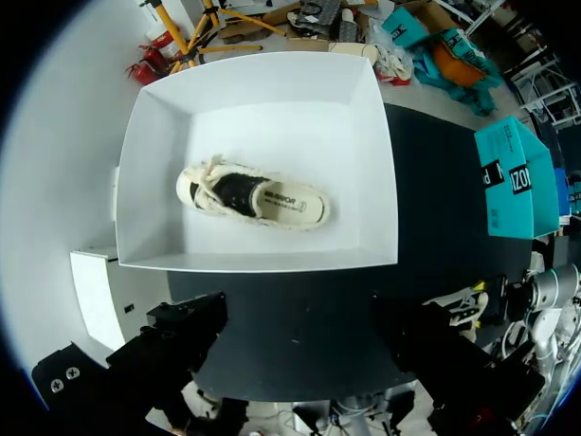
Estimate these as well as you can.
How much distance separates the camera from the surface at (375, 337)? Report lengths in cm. About 33.3 centimetres.
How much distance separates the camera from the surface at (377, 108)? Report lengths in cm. About 21.7 centimetres.
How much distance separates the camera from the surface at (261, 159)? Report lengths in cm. About 34.9 centimetres.
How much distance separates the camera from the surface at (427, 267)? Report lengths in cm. About 33.5 centimetres.
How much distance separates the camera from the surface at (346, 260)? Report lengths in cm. About 24.4 centimetres.
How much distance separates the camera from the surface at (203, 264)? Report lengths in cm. About 23.4 centimetres.
